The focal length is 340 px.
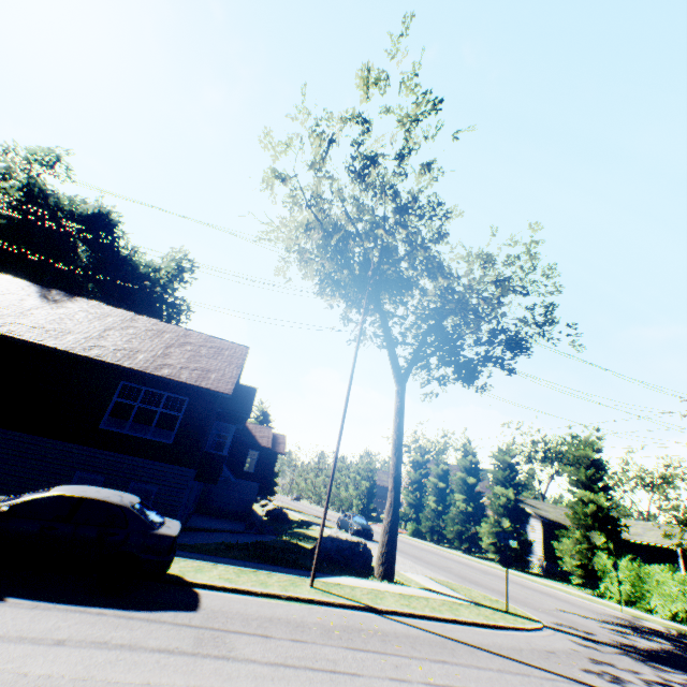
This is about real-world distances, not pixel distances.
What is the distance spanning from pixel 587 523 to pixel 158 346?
1202 inches

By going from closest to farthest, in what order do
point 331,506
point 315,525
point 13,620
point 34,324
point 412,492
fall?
point 13,620, point 34,324, point 315,525, point 412,492, point 331,506

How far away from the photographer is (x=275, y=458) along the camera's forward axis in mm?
35281

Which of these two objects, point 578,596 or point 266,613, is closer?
point 266,613

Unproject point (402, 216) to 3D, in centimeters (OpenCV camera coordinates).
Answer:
(232, -505, 1363)

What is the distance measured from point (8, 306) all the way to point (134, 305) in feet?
65.9

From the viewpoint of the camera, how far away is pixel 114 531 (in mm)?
7207

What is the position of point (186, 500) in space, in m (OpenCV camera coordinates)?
(-7.88, 7.88, 17.20)

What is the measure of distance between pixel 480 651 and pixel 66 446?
51.2ft

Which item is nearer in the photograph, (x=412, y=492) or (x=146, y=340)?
(x=146, y=340)

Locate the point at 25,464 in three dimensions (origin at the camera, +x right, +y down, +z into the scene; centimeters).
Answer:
(-1210, 459, 1305)

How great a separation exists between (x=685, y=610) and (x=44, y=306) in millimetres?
37652

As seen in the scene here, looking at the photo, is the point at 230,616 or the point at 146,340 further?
the point at 146,340

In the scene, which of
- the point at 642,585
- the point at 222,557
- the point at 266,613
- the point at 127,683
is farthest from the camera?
the point at 642,585

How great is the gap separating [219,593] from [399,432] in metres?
9.89

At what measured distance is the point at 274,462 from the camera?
35156mm

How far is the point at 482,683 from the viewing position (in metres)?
6.33

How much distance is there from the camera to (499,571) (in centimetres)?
2520

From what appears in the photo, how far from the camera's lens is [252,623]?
6855 millimetres

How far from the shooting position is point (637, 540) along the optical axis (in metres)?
32.9

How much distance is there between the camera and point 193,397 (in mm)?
15734

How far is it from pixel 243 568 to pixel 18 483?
373 inches

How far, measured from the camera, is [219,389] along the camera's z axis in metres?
16.1
